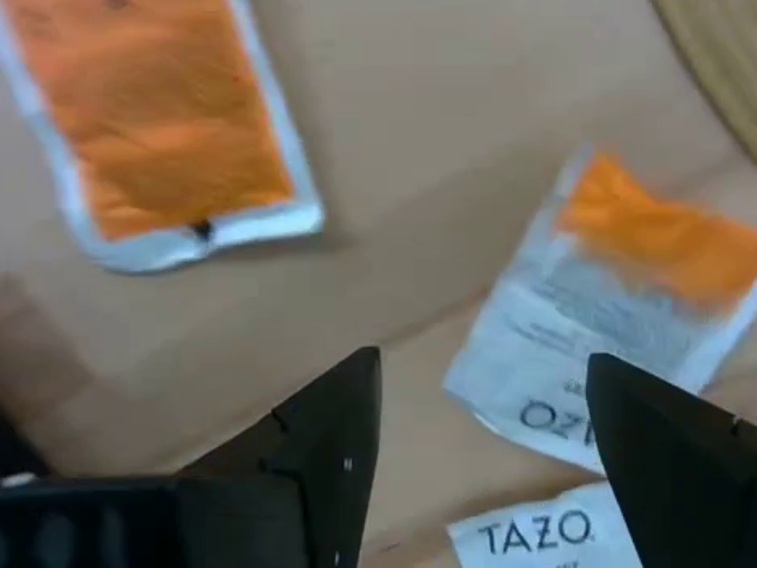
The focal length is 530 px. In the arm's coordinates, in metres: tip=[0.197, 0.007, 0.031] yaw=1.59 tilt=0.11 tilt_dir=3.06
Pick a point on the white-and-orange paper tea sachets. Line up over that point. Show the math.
White-and-orange paper tea sachets: at (623, 310)
Where the gripper would land: (480, 326)
Offset right in the image: about 0.037 m
Offset up in the image: about 0.004 m
Image right, in the arm's axes = (cos(yaw), sin(yaw)) = (cos(1.59), sin(1.59)) = (-0.019, 1.000)
Image up, in the arm's axes = (-sin(yaw), cos(yaw)) = (-1.000, -0.019)
Move = offset right * image right + offset up * image up = 0.037 * (-0.019, 1.000) + 0.004 * (-1.000, -0.019) = (-0.005, 0.037) m
New position = tip + move = (0.197, 0.007) + (-0.005, 0.037) = (0.192, 0.044) m
Distance to move = sqrt((-0.005)^2 + 0.037^2) = 0.037 m
Lined up already (within 0.02 m)? 0.037 >= 0.02, so no
